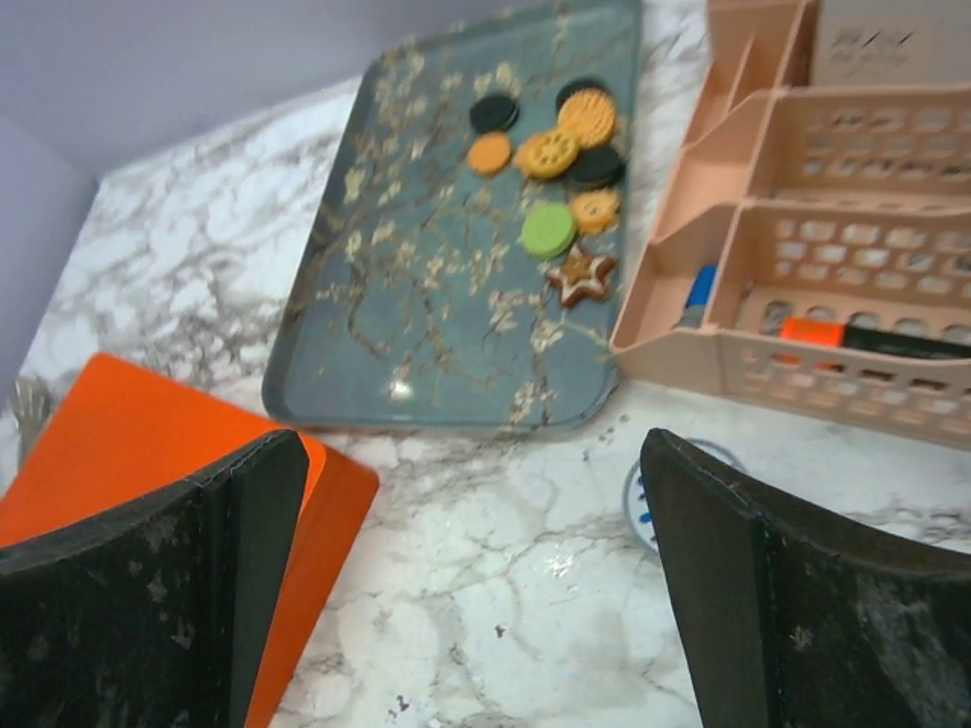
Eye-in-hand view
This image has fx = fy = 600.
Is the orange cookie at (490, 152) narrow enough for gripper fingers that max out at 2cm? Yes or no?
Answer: no
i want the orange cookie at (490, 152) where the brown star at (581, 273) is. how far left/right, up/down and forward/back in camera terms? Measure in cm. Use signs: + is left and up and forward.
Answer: (-6.6, -12.4, -9.7)
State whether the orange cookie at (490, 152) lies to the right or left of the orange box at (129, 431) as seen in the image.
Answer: right
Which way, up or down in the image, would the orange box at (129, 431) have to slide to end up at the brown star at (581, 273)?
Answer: up
